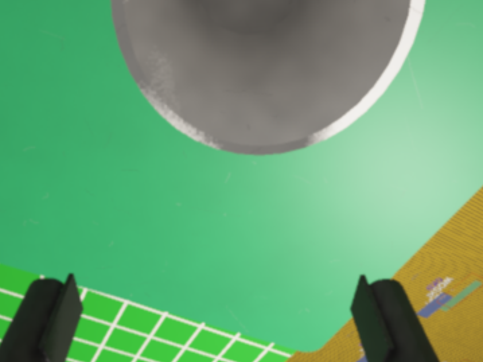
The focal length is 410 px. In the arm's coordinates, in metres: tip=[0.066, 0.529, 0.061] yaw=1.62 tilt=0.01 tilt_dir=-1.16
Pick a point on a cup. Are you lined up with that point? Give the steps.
Cup: at (264, 55)
Where the gripper would land: (220, 131)
Offset right in the image ≈ 0.016 m
Offset up in the image ≈ 0.043 m
Image right, in the arm's axes = (cos(yaw), sin(yaw)) = (cos(1.62), sin(1.62)) = (-0.049, 0.999)
Image up, in the arm's axes = (-sin(yaw), cos(yaw)) = (-0.999, -0.049)
Move = offset right · image right + offset up · image up = 0.016 · (-0.049, 0.999) + 0.043 · (-0.999, -0.049) = (-0.044, 0.014) m
Target = tip + move = (0.066, 0.529) + (-0.044, 0.014) = (0.022, 0.543) m
Distance to move = √((-0.044)² + 0.014²) = 0.046 m
Lined up (within 0.02 m)? 0.046 ≥ 0.02, so no
